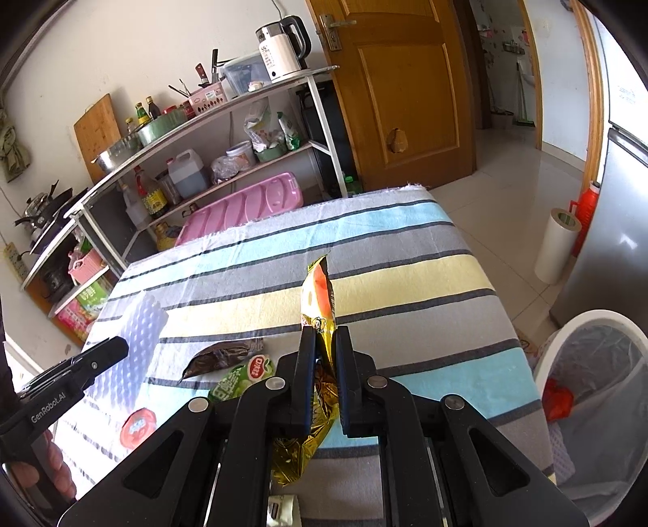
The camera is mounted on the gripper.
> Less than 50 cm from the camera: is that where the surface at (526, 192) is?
No.
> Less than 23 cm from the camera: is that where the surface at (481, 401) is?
Yes.
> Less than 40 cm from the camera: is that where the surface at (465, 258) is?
Yes.
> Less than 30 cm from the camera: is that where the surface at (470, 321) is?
Yes.
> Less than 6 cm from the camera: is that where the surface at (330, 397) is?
No.
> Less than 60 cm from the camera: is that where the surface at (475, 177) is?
No.
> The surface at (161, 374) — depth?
20.1 cm.
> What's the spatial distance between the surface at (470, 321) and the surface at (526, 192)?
145.6 cm.
